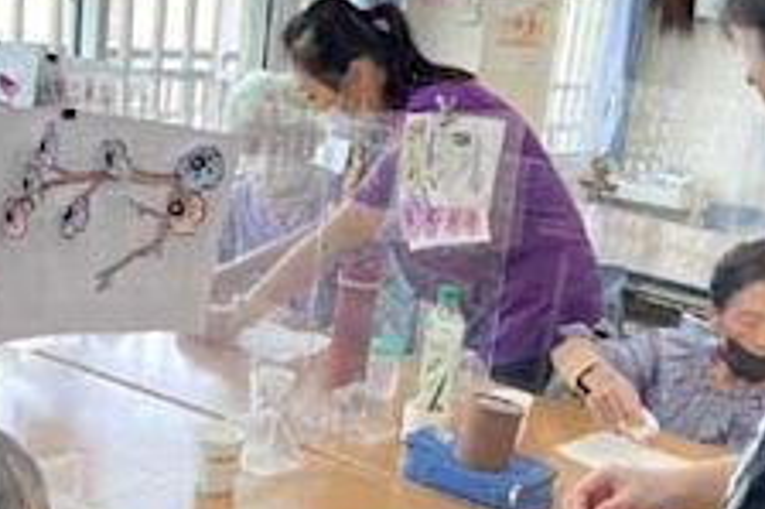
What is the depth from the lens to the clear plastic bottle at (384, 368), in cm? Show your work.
Edge pixels: (389, 334), (382, 403)
True size across the view ≈ 11.2 cm
Size in the image = √((389 - 382)² + (403 - 334)²) = 69 px
Focal length ≈ 1360 px
Distance = focal length · true size / size in the image = 1360 · 11.2 / 69 = 220.8 cm
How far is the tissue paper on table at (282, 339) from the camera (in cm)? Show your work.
Edge pixels: (237, 339), (327, 346)
True size across the view ≈ 15.5 cm
Size in the image = √((327 - 237)² + (346 - 339)²) = 90 px
Distance = focal length · true size / size in the image = 1360 · 15.5 / 90 = 234.2 cm
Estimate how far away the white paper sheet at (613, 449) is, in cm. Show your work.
Edge pixels: (563, 457), (682, 458)
True size across the view ≈ 19.5 cm
Size in the image = √((682 - 563)² + (458 - 457)²) = 119 px
Distance = focal length · true size / size in the image = 1360 · 19.5 / 119 = 222.9 cm
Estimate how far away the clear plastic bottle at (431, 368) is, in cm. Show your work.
Edge pixels: (449, 285), (428, 425)
True size across the view ≈ 21.6 cm
Size in the image = √((449 - 428)² + (425 - 285)²) = 142 px
Distance = focal length · true size / size in the image = 1360 · 21.6 / 142 = 206.9 cm
